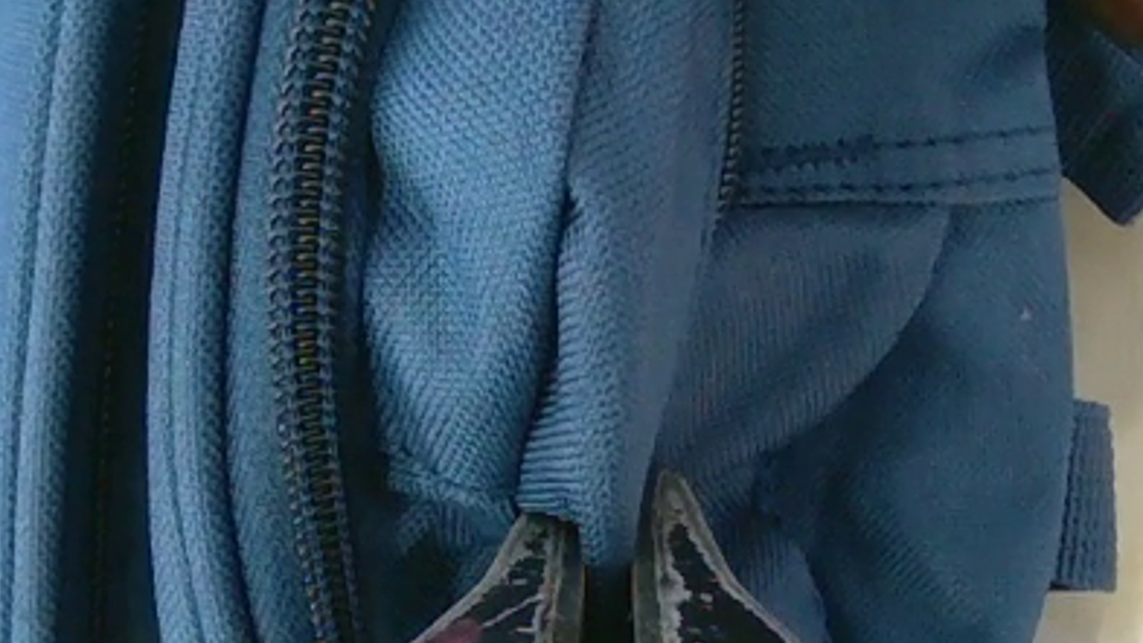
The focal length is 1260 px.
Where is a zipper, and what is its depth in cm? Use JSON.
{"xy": [321, 94], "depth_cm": 11.3}
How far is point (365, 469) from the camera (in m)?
0.119
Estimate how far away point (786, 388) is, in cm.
14.0
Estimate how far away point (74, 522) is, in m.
0.126
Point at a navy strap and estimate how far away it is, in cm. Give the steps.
Position in the image: (1083, 568)
Endpoints: (1083, 402), (1083, 589)
Size in the image = 589 − 402 = 187 px
Real size ≈ 2.7 cm
Depth = focal length × real size / size in the image = 1260 × 2.7 / 187 = 18.2 cm
